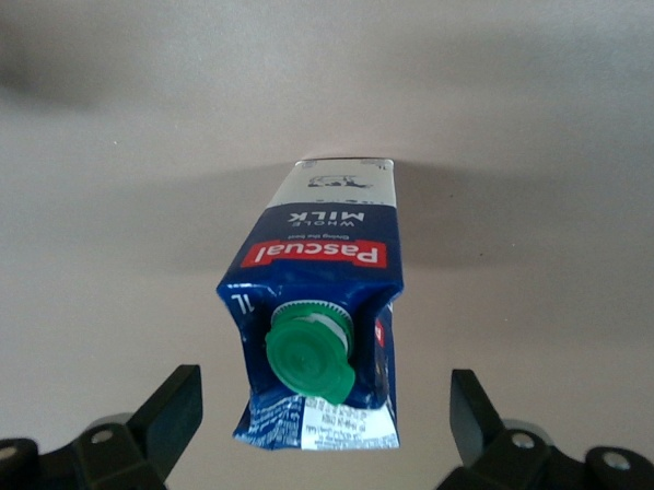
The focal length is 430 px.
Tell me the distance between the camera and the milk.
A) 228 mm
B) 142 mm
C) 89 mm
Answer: B
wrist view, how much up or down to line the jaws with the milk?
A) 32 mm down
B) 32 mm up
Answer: B
